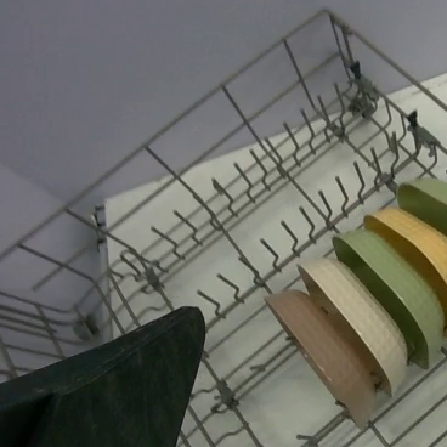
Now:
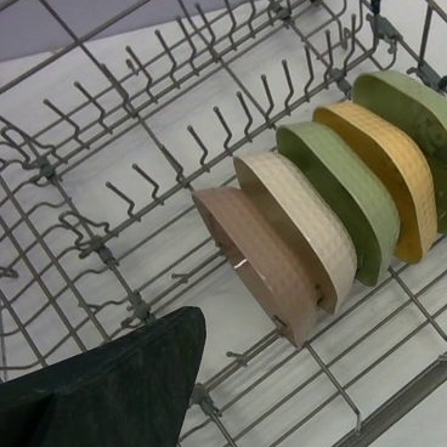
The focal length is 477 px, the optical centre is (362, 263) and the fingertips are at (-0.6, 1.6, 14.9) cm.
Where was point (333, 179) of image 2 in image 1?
[378, 279]
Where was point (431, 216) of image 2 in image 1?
out of view
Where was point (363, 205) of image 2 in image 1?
[405, 300]
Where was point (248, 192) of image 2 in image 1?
[309, 291]
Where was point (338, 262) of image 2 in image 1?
[388, 352]
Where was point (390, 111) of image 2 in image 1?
[428, 212]
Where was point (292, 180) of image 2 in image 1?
[344, 281]
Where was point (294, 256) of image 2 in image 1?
[349, 347]
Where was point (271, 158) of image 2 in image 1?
[327, 264]
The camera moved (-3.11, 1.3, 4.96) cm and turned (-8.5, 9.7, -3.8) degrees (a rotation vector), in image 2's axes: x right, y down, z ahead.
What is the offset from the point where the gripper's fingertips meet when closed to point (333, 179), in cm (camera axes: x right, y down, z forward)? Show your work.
In image 1: (378, 279)
Lens distortion: small
Without the rotation = (378, 279) rotated by (8.5, -9.7, 3.8) degrees = (298, 206)
Disparity in x = 298 - 333 = -35 px
Pixels from centre = 298 - 362 = -64 px
Depth = (focal length * move right - pixels from centre * move ahead) / disparity = (477 * (-3.11) - (-64) * 4.96) / (-35) = (-1483.47 - (-317.44)) / (-35) = -1166.03 / (-35) = 33.3 cm
Right of the camera = (x - centre x) * depth / focal length = (333 - 362) * 33.3 / 477 = -2.0 cm
Down from the camera = (y - centre y) * depth / focal length = (179 - 263) * 33.3 / 477 = -5.9 cm
Offset = (right, down, depth) - fingertips = (-2.0, -5.9, 33.3) - (-0.6, 1.6, 14.9) = (-1.4, -7.5, 18.4) cm
Between the fingers? no
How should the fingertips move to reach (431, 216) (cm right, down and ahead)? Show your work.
In image 1: out of view, so can't triangulate
Depth by eye: about 38.0 cm
Right of the camera = (x - centre x) * depth / focal length = (431 - 362) * 38.0 / 477 = 5.5 cm
Down from the camera = (y - centre y) * depth / focal length = (216 - 263) * 38.0 / 477 = -3.7 cm
Offset = (right, down, depth) - fingertips = (5.5, -3.7, 38.0) - (-0.6, 1.6, 14.9) = (6.1, -5.3, 23.1) cm
Between the fingers? no
